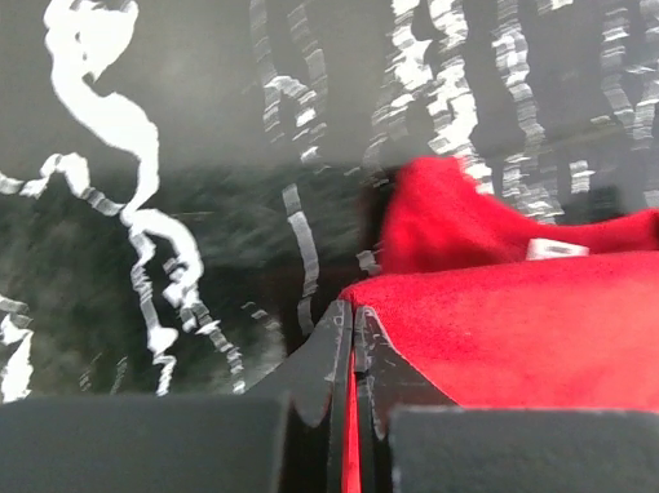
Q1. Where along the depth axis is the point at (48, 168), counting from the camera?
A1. 6.0 inches

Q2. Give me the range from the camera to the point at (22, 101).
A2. 5.9 inches

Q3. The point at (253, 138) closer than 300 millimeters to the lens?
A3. Yes

